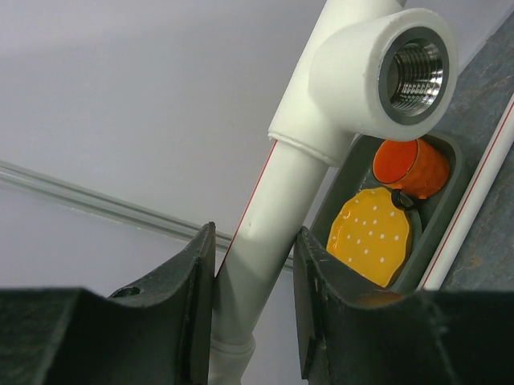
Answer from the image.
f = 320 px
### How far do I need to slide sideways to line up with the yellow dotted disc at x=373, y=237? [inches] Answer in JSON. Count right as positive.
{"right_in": 7.8}

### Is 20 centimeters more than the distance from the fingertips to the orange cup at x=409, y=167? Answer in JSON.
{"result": false}

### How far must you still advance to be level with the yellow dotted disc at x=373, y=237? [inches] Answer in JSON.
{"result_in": 8.3}

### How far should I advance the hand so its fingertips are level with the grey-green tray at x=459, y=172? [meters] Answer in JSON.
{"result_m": 0.206}

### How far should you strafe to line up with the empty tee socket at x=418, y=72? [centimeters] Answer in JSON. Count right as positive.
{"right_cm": 5.5}

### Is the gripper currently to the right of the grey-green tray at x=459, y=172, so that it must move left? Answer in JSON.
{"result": false}

